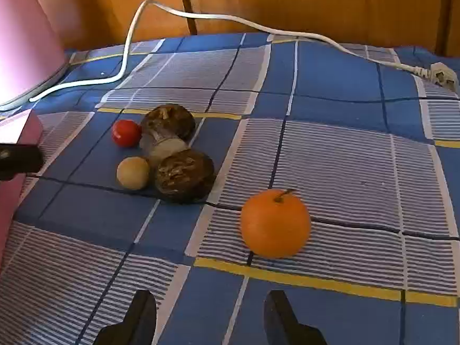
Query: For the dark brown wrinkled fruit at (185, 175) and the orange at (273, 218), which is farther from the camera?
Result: the dark brown wrinkled fruit
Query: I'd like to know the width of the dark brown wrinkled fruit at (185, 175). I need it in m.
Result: approx. 0.042 m
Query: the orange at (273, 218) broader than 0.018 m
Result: yes
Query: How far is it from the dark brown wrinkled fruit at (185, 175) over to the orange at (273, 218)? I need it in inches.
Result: approx. 2.9 in
